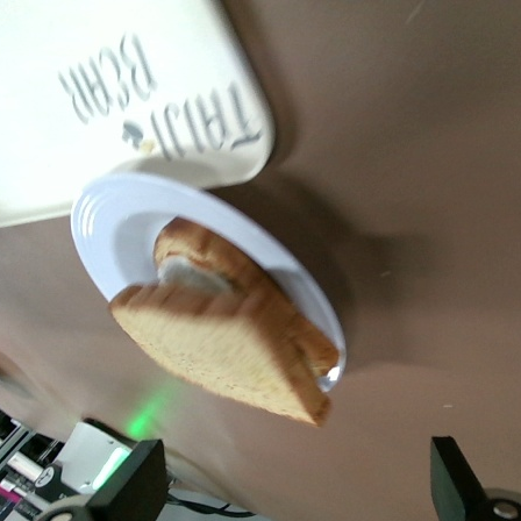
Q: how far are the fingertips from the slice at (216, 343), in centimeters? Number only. 11.3
